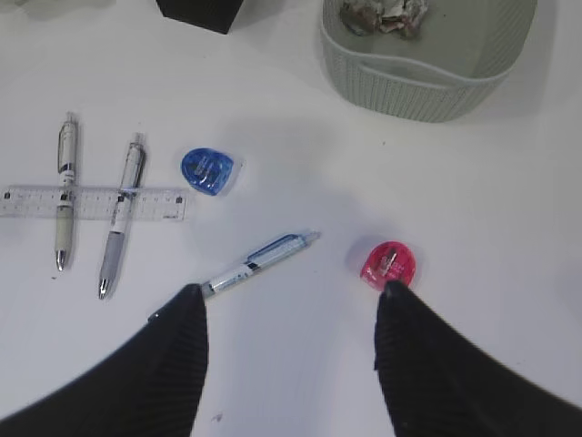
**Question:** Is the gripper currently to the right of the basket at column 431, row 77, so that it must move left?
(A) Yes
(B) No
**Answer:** (B) No

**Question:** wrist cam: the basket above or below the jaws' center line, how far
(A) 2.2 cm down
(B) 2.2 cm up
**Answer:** (B) 2.2 cm up

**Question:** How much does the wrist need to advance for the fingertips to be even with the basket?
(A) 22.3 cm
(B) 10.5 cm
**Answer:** (A) 22.3 cm

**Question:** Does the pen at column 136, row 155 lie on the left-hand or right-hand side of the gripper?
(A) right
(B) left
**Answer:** (B) left

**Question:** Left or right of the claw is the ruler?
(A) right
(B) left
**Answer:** (B) left

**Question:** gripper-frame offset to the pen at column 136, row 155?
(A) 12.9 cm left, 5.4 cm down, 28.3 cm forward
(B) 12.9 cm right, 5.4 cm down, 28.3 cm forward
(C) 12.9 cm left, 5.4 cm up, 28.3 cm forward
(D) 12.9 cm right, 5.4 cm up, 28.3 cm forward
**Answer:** (A) 12.9 cm left, 5.4 cm down, 28.3 cm forward

